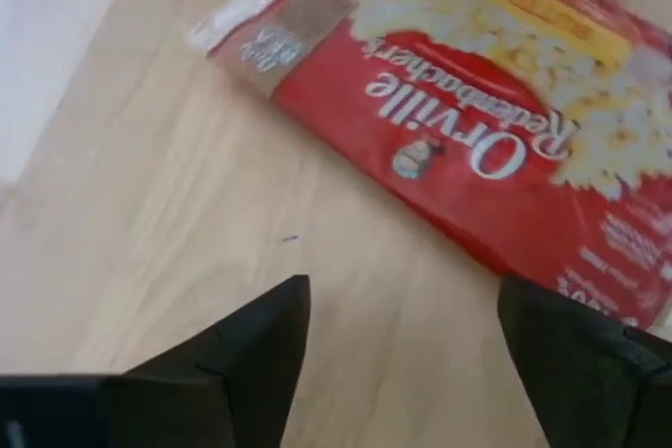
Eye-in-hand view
The range from the camera to the popcorn bag near column 555, row 130 is 12.4 cm.
For a straight-on approach to the popcorn bag near column 555, row 130, shift the end effector 4.7 cm to the right and 4.1 cm up.
